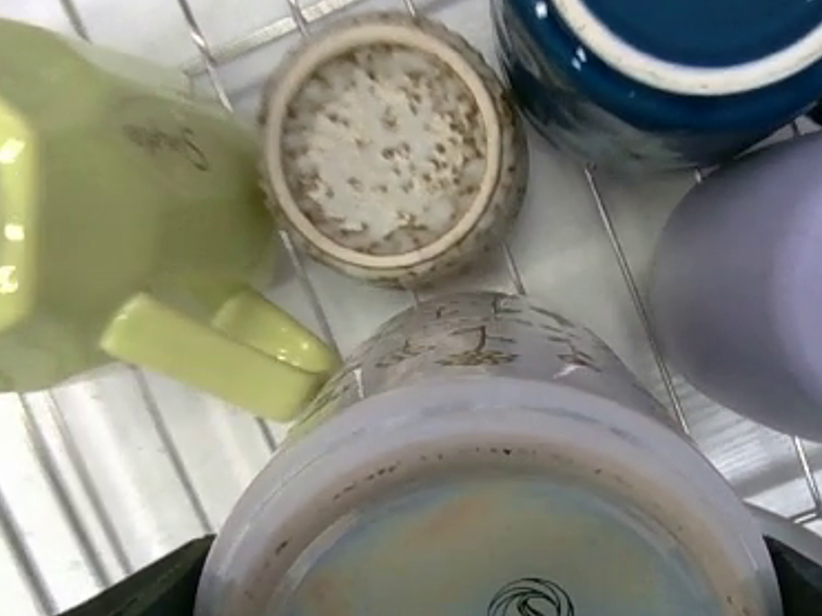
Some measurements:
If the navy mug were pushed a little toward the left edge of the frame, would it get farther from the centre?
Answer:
No.
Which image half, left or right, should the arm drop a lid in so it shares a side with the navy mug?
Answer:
Right.
